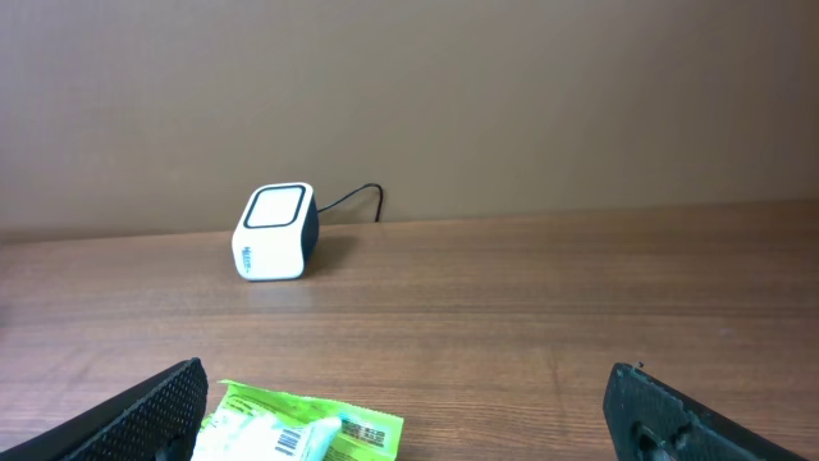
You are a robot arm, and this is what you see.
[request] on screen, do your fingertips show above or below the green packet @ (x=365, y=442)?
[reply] Above
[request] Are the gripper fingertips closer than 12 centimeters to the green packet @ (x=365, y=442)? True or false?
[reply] False
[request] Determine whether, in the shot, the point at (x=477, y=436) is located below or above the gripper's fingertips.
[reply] Below
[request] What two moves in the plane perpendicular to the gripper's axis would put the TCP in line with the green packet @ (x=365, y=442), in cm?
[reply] 2.7 to the left, then 16.3 down
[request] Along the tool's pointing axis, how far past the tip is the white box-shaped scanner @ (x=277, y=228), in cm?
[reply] 38.6
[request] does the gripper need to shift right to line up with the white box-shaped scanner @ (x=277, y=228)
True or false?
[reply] False
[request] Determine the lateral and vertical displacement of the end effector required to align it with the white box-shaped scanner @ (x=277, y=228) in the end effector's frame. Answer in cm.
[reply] 15.9 to the left, then 13.7 down
